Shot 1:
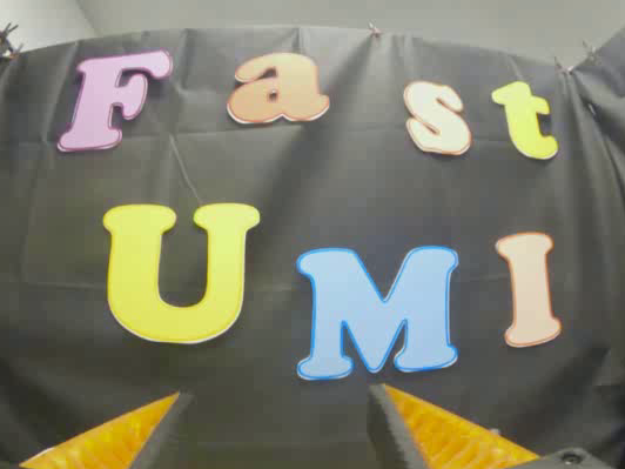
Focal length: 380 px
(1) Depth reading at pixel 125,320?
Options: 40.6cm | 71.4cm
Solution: 71.4cm
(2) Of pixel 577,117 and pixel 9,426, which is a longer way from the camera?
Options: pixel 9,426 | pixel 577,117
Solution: pixel 577,117
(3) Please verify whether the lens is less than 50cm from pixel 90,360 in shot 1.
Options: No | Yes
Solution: No
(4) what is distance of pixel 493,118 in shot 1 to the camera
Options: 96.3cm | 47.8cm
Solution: 96.3cm
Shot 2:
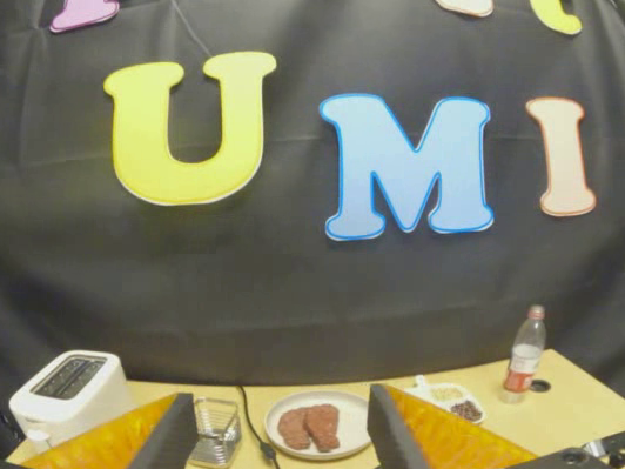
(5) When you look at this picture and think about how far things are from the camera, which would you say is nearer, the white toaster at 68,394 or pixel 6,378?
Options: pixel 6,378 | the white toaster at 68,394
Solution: the white toaster at 68,394
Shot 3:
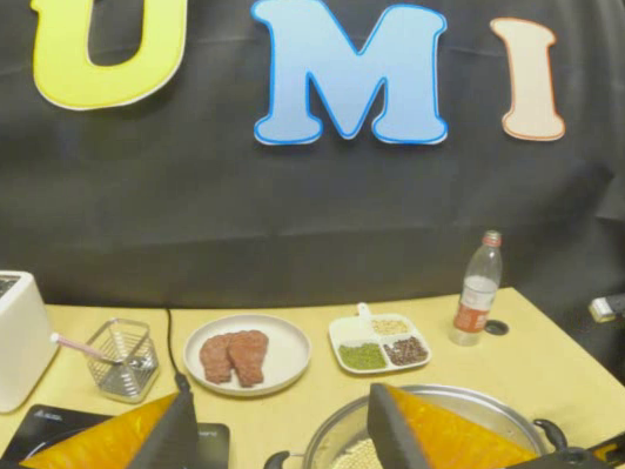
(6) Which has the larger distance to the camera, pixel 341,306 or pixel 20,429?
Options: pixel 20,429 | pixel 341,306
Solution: pixel 341,306
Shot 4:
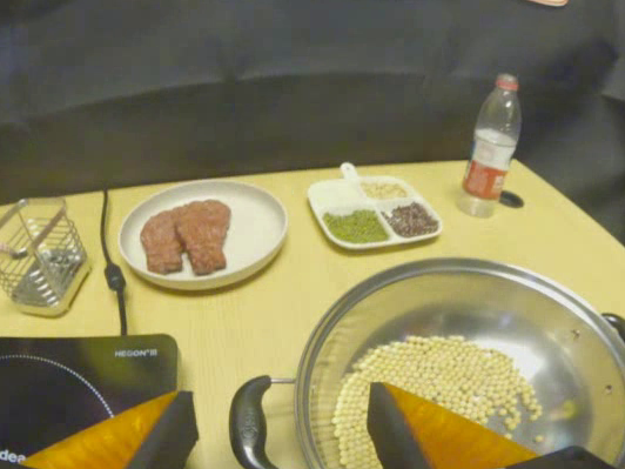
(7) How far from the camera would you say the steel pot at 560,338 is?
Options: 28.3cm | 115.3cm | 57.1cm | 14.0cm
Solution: 28.3cm
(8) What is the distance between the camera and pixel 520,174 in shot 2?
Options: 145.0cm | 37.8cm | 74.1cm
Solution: 74.1cm
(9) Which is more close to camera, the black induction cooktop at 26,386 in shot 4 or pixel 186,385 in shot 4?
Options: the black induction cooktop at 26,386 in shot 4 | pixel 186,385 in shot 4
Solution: the black induction cooktop at 26,386 in shot 4
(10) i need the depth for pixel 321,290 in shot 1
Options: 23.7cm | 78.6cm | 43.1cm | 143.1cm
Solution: 78.6cm
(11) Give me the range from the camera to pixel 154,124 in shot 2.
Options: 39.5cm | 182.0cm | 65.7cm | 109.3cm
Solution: 65.7cm
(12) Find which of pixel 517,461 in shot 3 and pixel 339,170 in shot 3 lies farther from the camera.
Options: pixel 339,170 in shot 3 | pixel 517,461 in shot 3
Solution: pixel 339,170 in shot 3
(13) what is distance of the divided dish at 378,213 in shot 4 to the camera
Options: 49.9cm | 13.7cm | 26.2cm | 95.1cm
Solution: 49.9cm
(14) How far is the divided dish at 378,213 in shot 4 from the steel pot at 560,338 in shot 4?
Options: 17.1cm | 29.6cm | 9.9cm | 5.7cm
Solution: 29.6cm
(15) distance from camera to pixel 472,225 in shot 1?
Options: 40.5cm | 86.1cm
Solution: 86.1cm
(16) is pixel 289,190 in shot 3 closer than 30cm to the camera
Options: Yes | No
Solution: No
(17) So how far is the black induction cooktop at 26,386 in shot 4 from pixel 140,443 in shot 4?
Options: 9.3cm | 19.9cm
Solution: 19.9cm
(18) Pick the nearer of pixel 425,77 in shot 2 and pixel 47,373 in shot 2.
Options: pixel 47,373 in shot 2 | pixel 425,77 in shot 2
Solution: pixel 47,373 in shot 2
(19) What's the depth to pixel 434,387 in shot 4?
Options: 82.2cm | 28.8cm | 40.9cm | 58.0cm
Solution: 28.8cm
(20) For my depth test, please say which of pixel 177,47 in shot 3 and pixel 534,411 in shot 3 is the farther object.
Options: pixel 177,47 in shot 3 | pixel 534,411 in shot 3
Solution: pixel 177,47 in shot 3
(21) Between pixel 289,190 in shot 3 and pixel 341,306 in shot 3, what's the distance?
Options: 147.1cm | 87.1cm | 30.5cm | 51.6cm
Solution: 30.5cm
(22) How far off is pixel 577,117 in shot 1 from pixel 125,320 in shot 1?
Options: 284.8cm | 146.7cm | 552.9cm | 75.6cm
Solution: 146.7cm
